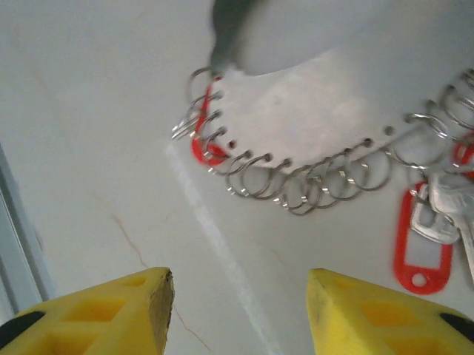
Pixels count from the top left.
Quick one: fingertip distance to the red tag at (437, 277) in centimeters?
9.2

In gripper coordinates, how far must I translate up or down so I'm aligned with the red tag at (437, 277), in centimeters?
down by 2.3

